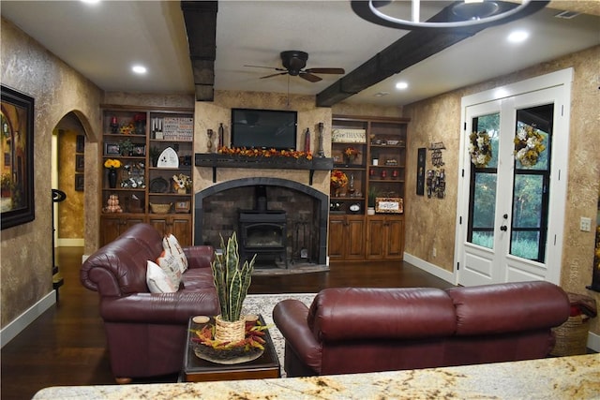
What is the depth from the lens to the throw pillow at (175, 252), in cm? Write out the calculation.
Edge pixels: (165, 235), (185, 270)
Actual size parallel to the image plane ≈ 39.0 cm
Apparent size = √((185 - 165)² + (270 - 235)²) = 40 px
Focal length ≈ 450 px
Distance from the camera = focal length · actual size / apparent size = 450 · 39.0 / 40 = 438.8 cm
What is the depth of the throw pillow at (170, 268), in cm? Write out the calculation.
Edge pixels: (160, 253), (180, 283)
Actual size parallel to the image plane ≈ 30.0 cm
Apparent size = √((180 - 160)² + (283 - 253)²) = 36 px
Distance from the camera = focal length · actual size / apparent size = 450 · 30.0 / 36 = 375.0 cm
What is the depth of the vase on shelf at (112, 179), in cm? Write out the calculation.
Edge pixels: (112, 168), (112, 188)
Actual size parallel to the image plane ≈ 32.3 cm
Apparent size = 188 - 168 = 20 px
Distance from the camera = focal length · actual size / apparent size = 450 · 32.3 / 20 = 726.7 cm
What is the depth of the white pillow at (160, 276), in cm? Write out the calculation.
Edge pixels: (148, 260), (169, 293)
Actual size parallel to the image plane ≈ 27.9 cm
Apparent size = √((169 - 148)² + (293 - 260)²) = 39 px
Distance from the camera = focal length · actual size / apparent size = 450 · 27.9 / 39 = 321.9 cm
